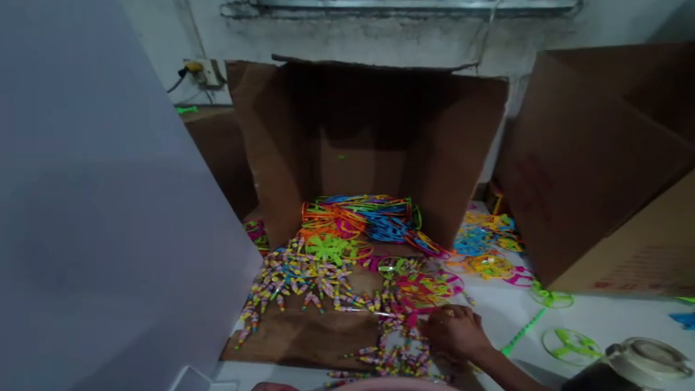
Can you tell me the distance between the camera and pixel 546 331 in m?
0.48

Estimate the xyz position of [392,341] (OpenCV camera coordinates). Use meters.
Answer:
(0.084, 0.362, 0.474)

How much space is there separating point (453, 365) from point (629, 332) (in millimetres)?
397

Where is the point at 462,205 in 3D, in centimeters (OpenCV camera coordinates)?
(27.0, 3.2, 66.5)

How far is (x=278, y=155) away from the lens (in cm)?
67.6

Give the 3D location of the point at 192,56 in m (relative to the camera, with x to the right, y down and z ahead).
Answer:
(-0.437, -0.511, 1.004)

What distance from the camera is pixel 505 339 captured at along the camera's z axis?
1.523 ft

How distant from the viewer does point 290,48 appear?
97.2 cm

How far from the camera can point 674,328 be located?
48.5 centimetres

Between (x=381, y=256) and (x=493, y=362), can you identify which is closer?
(x=493, y=362)

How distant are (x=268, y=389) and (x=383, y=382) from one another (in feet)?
0.47

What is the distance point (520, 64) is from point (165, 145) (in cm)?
98.1

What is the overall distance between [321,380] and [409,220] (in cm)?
56.6

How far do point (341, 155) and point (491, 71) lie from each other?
553mm

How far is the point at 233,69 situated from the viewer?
0.53 m

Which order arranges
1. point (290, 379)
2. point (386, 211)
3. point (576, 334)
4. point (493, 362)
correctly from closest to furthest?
point (493, 362)
point (290, 379)
point (576, 334)
point (386, 211)

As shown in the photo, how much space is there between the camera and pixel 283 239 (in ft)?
2.57

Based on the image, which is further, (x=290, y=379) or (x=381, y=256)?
(x=381, y=256)

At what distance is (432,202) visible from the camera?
76.1 cm

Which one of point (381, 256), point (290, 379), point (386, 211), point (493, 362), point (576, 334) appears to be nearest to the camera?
point (493, 362)

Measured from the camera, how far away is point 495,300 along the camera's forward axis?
0.57 m

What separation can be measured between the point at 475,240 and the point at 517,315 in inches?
13.21

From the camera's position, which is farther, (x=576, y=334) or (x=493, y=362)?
(x=576, y=334)
